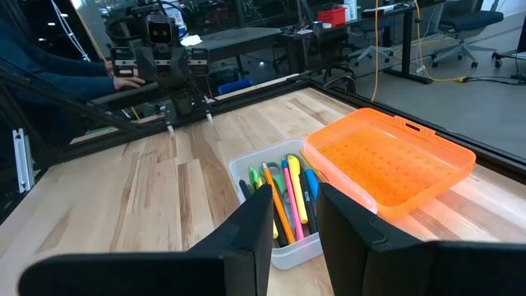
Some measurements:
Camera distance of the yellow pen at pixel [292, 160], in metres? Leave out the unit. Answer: 0.416
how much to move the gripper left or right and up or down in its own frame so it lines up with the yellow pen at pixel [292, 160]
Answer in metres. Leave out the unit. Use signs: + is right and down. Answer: 0.028, 0.108
